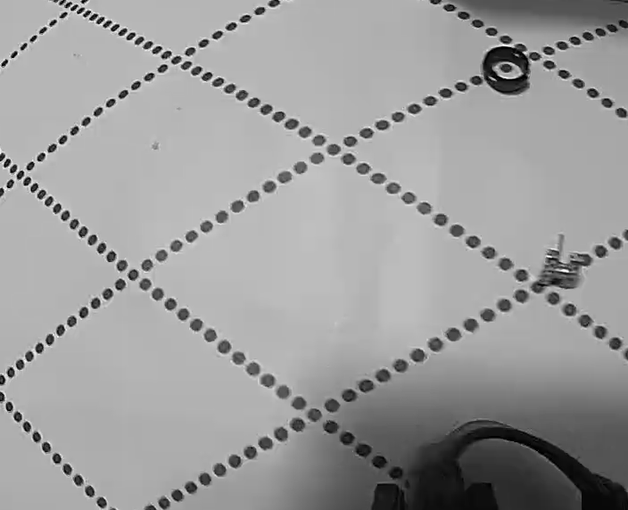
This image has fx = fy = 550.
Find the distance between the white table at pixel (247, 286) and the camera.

around 14.0 centimetres

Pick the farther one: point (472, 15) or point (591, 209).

point (472, 15)

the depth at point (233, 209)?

around 14.5 centimetres

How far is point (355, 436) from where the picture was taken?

around 12.6 centimetres

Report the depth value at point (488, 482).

around 11.1 centimetres

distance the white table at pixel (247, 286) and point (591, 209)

around 9.0 centimetres

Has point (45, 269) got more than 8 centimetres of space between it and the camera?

yes

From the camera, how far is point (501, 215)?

around 13.2 centimetres

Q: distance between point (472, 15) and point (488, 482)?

around 13.0 centimetres

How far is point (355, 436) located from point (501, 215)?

around 6.6 centimetres

